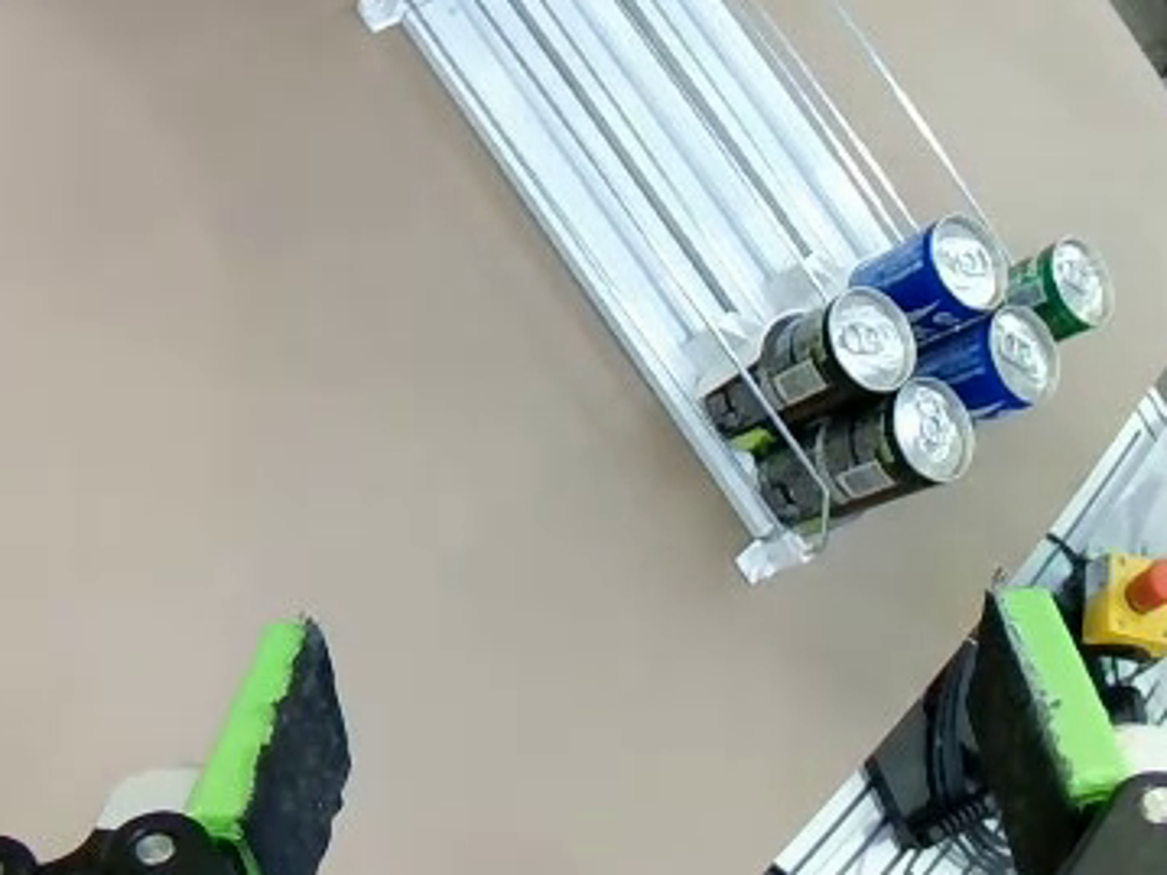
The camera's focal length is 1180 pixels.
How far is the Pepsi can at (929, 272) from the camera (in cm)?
58.4
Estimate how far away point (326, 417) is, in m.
0.540
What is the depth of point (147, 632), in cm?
47.0
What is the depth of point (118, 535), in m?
0.478
